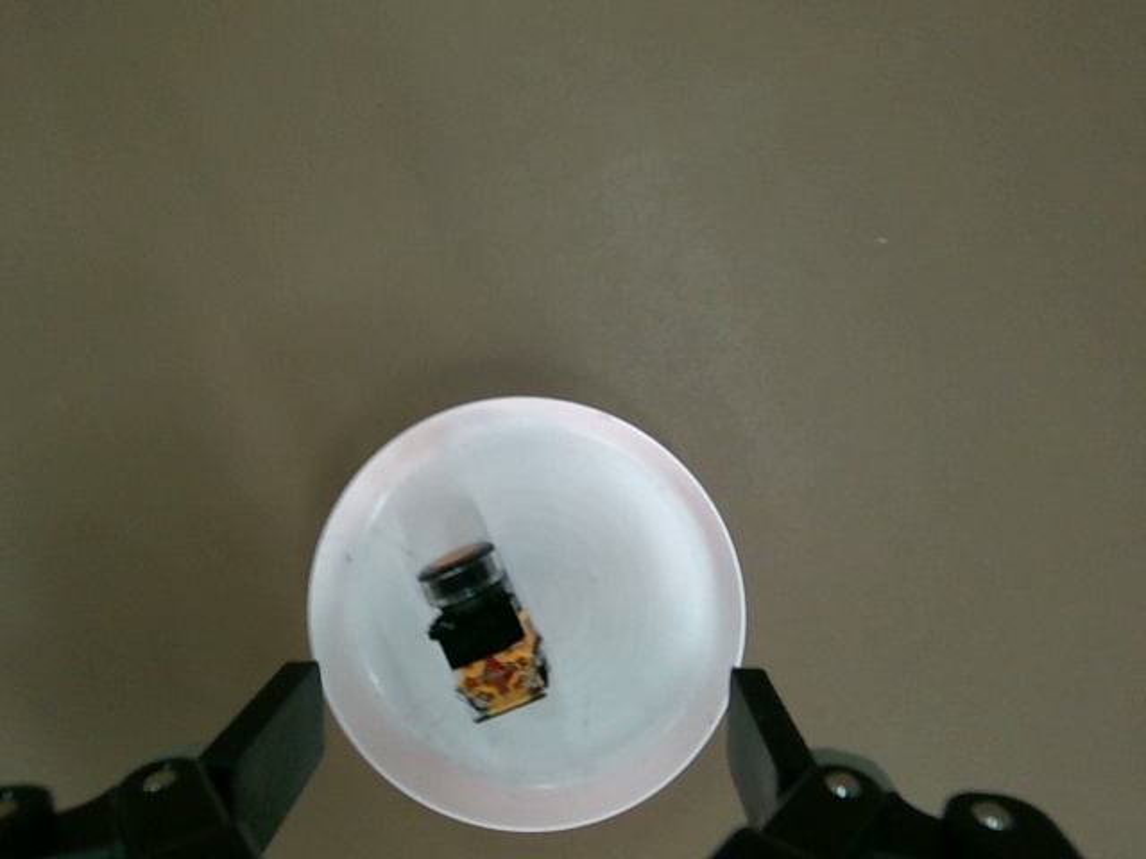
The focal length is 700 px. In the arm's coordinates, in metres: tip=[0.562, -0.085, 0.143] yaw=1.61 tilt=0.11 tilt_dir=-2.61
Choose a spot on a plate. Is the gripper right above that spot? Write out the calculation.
Plate: at (609, 521)
Where the gripper would land: (567, 562)
Offset right in the picture ≈ 0.019 m
Offset up in the picture ≈ 0.018 m
Picture right, in the arm's axes = (cos(yaw), sin(yaw)) = (cos(1.61), sin(1.61)) = (-0.039, 0.999)
Picture up, in the arm's axes = (-sin(yaw), cos(yaw)) = (-0.999, -0.039)
Move = offset right * picture right + offset up * picture up = 0.019 * (-0.039, 0.999) + 0.018 * (-0.999, -0.039) = (-0.019, 0.018) m
Goal = tip + move = (0.562, -0.085) + (-0.019, 0.018) = (0.543, -0.067) m
Length of the move = sqrt((-0.019)^2 + 0.018^2) = 0.026 m
Lined up (within 0.02 m)? 0.026 >= 0.02, so no
